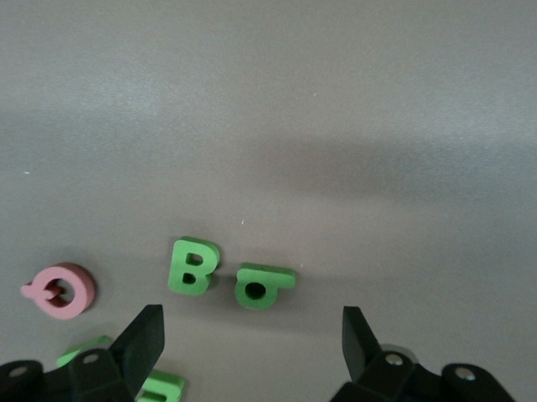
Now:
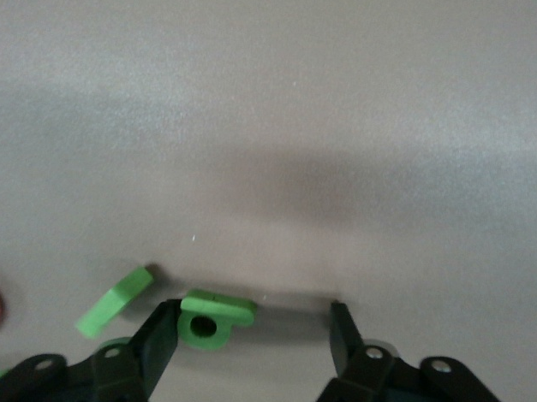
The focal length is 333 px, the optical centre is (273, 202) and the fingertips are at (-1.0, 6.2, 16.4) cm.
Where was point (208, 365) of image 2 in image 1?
[260, 322]
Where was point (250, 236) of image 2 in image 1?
[287, 217]
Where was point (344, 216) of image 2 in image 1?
[361, 196]
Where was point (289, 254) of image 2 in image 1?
[320, 229]
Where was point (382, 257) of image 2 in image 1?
[393, 227]
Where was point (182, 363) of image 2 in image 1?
[239, 321]
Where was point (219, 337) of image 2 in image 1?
[268, 298]
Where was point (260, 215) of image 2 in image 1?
[294, 199]
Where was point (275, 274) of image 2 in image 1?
[309, 246]
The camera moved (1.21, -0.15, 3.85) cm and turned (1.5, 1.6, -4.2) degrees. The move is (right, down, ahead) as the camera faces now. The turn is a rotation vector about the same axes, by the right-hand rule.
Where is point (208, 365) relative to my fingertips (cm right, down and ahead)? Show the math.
Same point in image 1: (260, 322)
Lens distortion: small
Corrected for the turn = (260, 322) rotated by (-1.5, -1.6, 4.2) degrees = (241, 331)
Parallax in y = 331 - 365 = -34 px
Pixels from centre = 331 - 202 = 129 px
Depth = (focal length · move down - pixels from centre · move ahead) / parallax = (333 · (-0.15) - 129 · 3.85) / (-34) = (-49.95 - 496.65) / (-34) = -546.6 / (-34) = 16.1 cm
Right of the camera = (x - centre x) · depth / focal length = (208 - 273) · 16.1 / 333 = -3.1 cm
Down from the camera = (y - centre y) · depth / focal length = (365 - 202) · 16.1 / 333 = 7.9 cm
Offset = (right, down, depth) - fingertips = (-3.1, 7.9, 16.1) - (-1.0, 6.2, 16.4) = (-2.1, 1.7, -0.3) cm
If I closed now, would that point be between the fingertips? maybe
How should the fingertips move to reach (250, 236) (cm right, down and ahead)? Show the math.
Same point in image 1: (287, 217)
Lens distortion: small
Corrected for the turn = (287, 217) rotated by (-1.5, -1.6, 4.2) degrees = (276, 226)
Parallax in x = 276 - 250 = 26 px
Pixels from centre = 276 - 273 = 3 px
Depth = (focal length · move right - pixels from centre · move ahead) / parallax = (333 · 1.21 - 3 · 3.85) / 26 = (402.93 - 11.55) / 26 = 391.38 / 26 = 15.1 cm
Right of the camera = (x - centre x) · depth / focal length = (250 - 273) · 15.1 / 333 = -1.0 cm
Down from the camera = (y - centre y) · depth / focal length = (236 - 202) · 15.1 / 333 = 1.5 cm
Offset = (right, down, depth) - fingertips = (-1.0, 1.5, 15.1) - (-1.0, 6.2, 16.4) = (0.0, -4.7, -1.3) cm
If I closed now, would that point be between the fingertips? no
